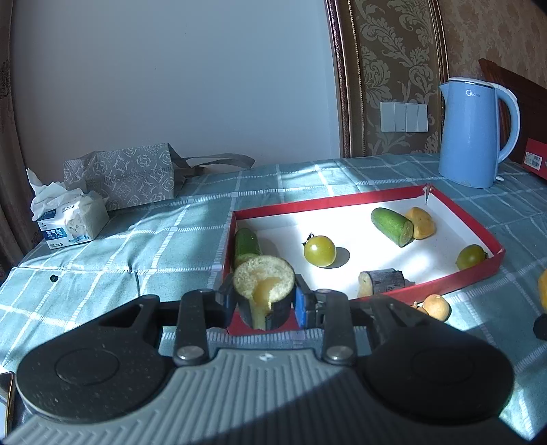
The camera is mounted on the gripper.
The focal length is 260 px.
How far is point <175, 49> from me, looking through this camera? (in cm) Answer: 61.3 centimetres
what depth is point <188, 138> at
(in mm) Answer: 737 millimetres
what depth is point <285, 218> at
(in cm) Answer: 36.0 centimetres
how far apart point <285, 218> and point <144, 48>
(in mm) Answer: 710 millimetres
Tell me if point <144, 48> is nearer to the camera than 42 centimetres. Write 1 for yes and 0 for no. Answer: 0
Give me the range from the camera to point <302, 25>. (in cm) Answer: 57.7 centimetres
